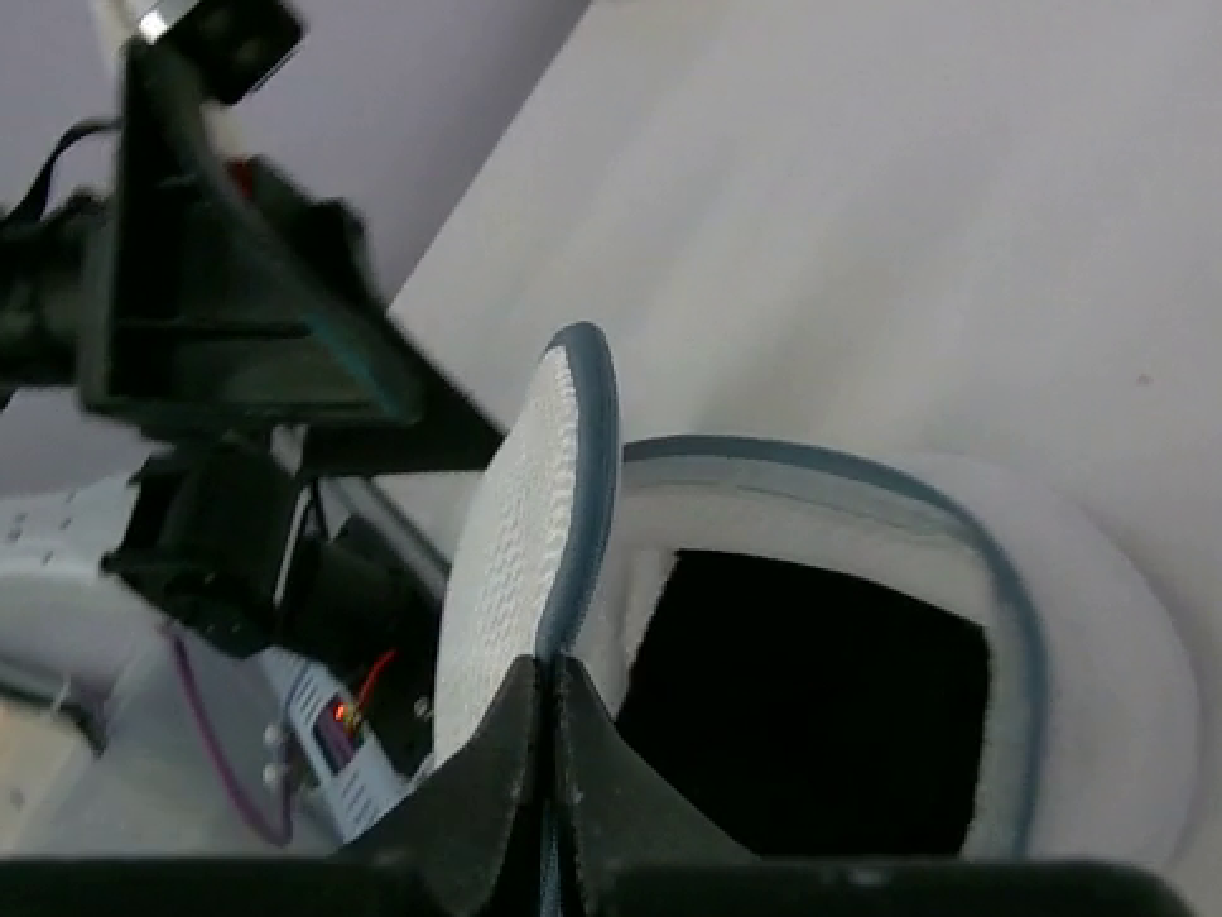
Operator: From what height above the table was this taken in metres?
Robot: Around 0.291 metres.
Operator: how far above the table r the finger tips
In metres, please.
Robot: Around 0.193 metres.
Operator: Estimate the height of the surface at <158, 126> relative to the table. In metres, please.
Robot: Around 0.251 metres.
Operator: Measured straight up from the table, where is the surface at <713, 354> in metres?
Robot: Around 0.000 metres.
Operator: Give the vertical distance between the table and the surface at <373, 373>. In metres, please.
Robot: Around 0.190 metres.
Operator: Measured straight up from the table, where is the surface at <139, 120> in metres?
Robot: Around 0.255 metres.
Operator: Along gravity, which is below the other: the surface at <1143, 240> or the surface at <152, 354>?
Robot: The surface at <1143, 240>.
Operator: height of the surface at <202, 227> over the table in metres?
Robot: Around 0.231 metres.
